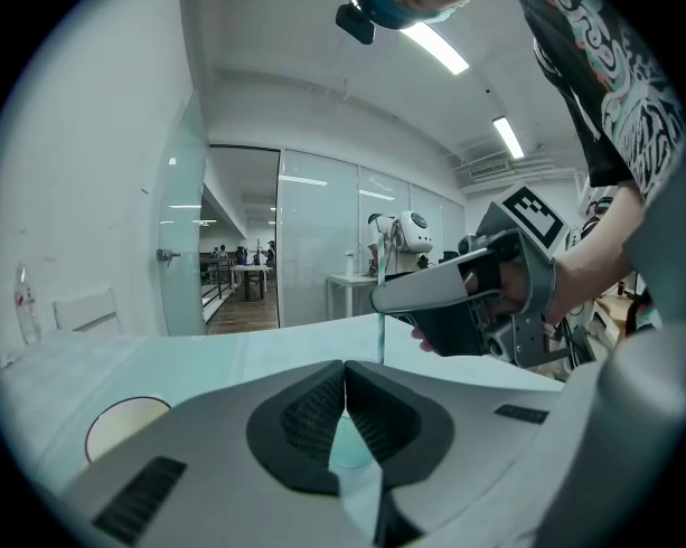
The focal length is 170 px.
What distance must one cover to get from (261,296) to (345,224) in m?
2.62

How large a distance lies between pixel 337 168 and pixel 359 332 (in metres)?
2.25

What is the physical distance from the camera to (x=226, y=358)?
0.28 m

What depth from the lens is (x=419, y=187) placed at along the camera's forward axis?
2787 millimetres

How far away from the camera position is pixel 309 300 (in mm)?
2002

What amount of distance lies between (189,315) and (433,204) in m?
4.07

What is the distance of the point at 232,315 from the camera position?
2.49 meters

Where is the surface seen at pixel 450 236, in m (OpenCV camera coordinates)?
(2.404, -0.847, 3.363)

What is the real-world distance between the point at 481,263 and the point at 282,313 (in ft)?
6.53

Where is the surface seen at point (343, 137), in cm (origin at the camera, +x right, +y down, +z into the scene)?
(-0.2, -197.1, 203.5)

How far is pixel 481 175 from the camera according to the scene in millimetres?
2808

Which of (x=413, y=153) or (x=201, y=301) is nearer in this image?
(x=201, y=301)

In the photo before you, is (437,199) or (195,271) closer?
(195,271)

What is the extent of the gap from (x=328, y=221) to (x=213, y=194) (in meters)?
1.86

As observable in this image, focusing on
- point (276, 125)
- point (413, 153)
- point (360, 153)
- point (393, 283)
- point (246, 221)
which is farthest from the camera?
point (246, 221)

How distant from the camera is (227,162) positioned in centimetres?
172.6

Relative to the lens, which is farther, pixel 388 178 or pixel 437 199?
pixel 437 199

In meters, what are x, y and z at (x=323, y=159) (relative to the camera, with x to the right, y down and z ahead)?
(-0.249, -1.500, 1.952)

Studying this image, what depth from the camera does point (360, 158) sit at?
2191 mm

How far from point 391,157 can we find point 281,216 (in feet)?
6.85

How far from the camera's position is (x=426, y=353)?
0.33 m

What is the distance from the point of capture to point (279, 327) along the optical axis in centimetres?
187.9

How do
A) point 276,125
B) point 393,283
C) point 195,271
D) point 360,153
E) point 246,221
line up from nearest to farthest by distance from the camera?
point 393,283
point 195,271
point 276,125
point 360,153
point 246,221
